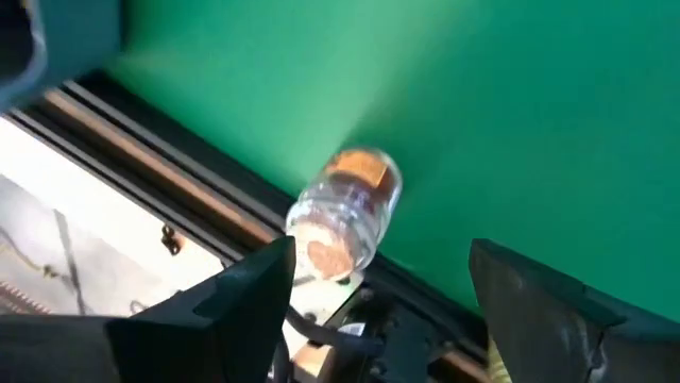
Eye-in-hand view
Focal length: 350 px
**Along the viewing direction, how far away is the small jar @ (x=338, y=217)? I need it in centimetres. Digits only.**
13.2

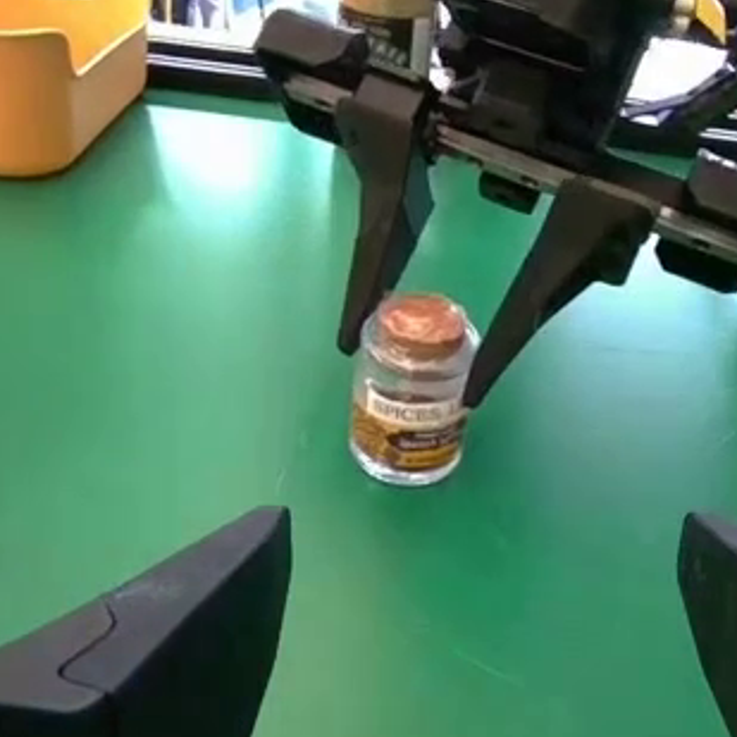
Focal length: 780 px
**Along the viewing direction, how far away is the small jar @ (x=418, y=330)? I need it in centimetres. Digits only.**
23.6

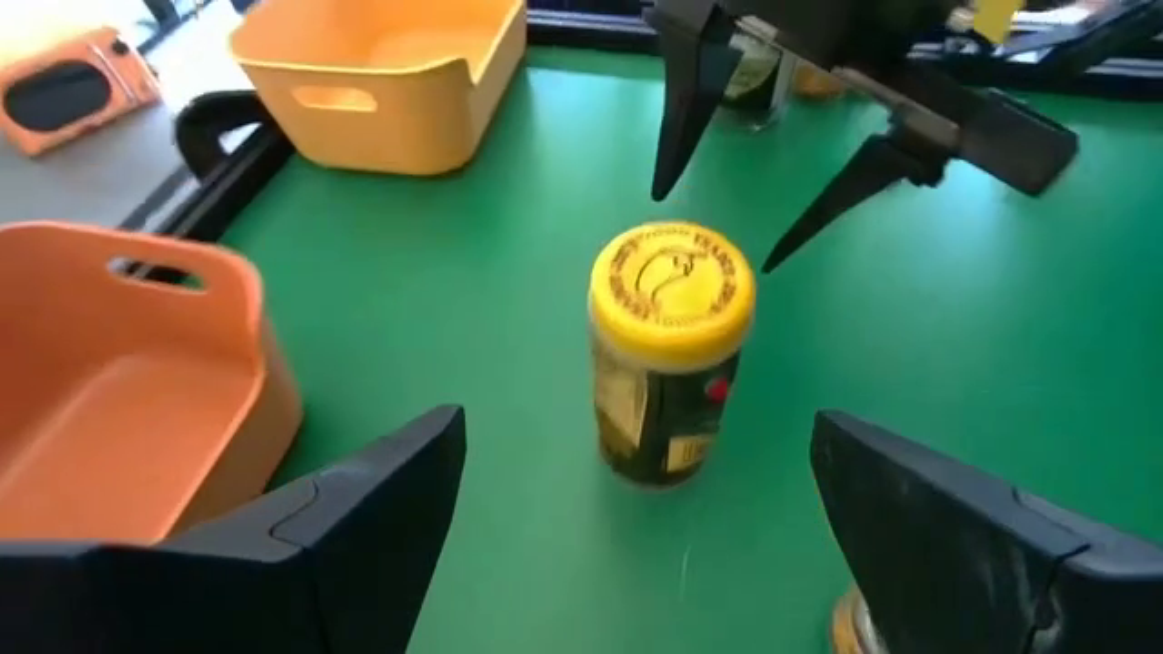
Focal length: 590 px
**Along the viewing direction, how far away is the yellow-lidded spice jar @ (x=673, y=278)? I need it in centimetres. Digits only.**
18.0

